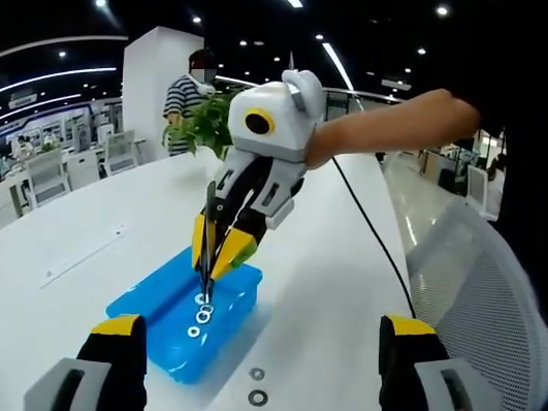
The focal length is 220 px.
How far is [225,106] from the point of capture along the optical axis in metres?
0.68

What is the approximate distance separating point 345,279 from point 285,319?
5.15 inches

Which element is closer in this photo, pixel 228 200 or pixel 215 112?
pixel 228 200

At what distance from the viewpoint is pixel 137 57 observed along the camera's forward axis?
93.77 inches

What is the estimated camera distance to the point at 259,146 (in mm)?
202

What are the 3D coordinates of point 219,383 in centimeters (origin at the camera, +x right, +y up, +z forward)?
(-5.4, -18.1, 16.2)

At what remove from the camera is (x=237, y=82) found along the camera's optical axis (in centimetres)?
454.8

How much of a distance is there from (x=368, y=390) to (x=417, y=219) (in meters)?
2.93

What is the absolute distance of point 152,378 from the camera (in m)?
0.15

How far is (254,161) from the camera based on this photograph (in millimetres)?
221

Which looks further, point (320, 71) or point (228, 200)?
point (320, 71)

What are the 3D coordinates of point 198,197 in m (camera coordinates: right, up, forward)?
(-0.222, 0.025, 0.618)

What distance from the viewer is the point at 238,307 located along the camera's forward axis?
0.22 m

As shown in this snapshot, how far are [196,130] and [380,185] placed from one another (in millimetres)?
762

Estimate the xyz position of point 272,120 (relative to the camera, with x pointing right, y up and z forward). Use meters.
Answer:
(0.000, 0.070, 0.170)

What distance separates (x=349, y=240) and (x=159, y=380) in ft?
1.39

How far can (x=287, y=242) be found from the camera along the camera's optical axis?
0.43 m

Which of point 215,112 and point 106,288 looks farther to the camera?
point 215,112

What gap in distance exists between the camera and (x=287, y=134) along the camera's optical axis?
0.18m

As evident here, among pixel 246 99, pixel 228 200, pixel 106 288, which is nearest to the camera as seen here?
pixel 246 99

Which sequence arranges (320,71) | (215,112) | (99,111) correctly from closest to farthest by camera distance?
(215,112) → (99,111) → (320,71)

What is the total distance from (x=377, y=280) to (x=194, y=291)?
296 millimetres

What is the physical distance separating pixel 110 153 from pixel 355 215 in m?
2.77
